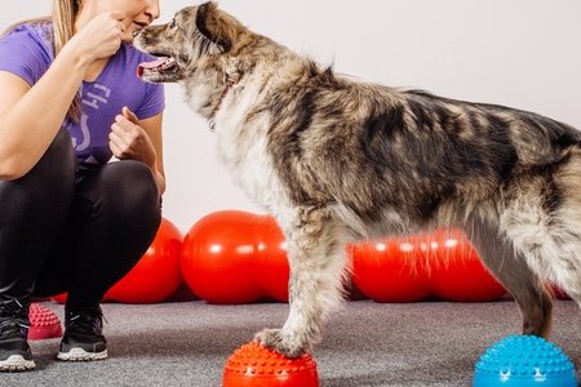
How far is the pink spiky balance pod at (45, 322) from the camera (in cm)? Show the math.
Edges: (38, 303), (38, 340)
True size ≈ 13.2 cm
Apparent size = 340 - 303 = 37 px
Focal length ≈ 870 px
Distance from the camera = focal length * true size / apparent size = 870 * 13.2 / 37 = 310.4 cm
